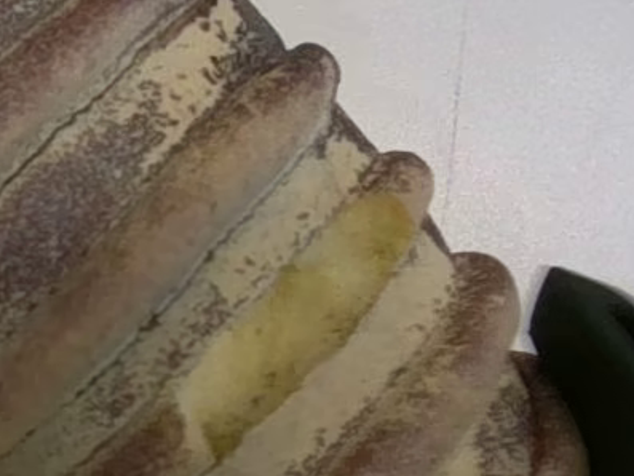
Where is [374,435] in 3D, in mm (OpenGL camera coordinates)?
(6, -20, -108)

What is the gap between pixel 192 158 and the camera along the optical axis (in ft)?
0.334

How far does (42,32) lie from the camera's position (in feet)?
0.320

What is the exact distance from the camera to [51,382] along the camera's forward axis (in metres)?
0.097

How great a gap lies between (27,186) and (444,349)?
48 millimetres

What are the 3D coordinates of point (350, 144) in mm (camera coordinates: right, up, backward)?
(3, 10, -123)

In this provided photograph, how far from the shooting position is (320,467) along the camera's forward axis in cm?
10.6

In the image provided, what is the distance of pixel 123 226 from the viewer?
0.326 feet

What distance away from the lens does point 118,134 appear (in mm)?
102

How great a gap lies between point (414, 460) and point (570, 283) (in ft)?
0.096

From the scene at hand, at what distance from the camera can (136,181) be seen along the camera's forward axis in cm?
10.2

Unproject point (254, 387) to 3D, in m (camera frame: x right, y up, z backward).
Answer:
(-0.007, -0.015, -0.106)

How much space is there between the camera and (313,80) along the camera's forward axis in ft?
0.374

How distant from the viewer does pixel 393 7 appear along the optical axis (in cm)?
17.2
